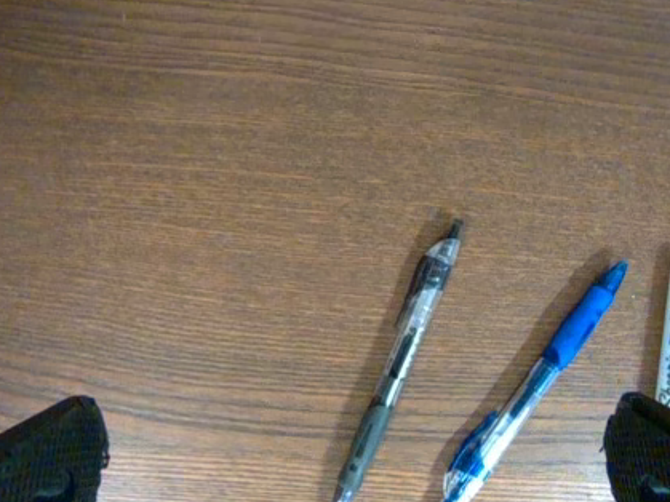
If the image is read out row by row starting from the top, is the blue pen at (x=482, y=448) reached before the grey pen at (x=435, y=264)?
No

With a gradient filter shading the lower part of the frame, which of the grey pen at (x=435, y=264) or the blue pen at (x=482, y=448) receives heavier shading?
The blue pen

